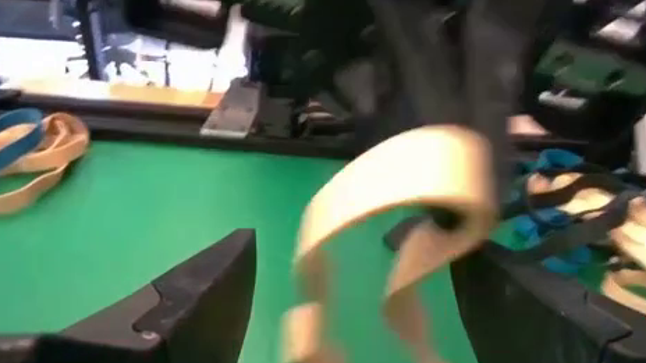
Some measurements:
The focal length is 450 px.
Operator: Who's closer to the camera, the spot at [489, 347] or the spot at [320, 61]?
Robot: the spot at [489, 347]
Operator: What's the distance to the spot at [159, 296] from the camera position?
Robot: 6.8 cm
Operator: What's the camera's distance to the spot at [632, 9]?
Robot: 14.6 cm
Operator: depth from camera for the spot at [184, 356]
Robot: 6.2 cm
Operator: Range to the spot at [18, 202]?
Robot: 36.9 cm
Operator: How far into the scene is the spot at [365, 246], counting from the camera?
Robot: 36.8 cm
